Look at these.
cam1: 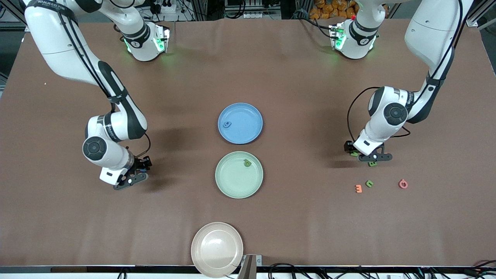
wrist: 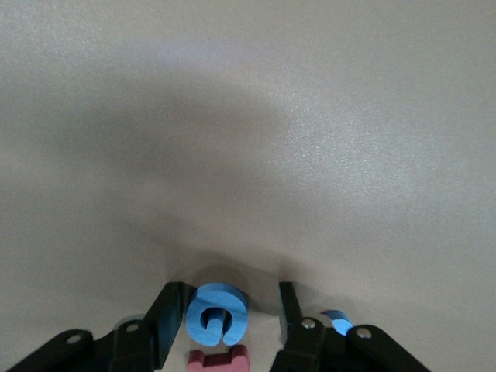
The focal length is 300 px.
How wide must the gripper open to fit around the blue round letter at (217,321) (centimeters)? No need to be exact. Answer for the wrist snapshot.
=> It measures about 3 centimeters.
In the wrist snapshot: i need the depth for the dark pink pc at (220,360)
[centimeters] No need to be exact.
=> About 16 centimeters from the camera.
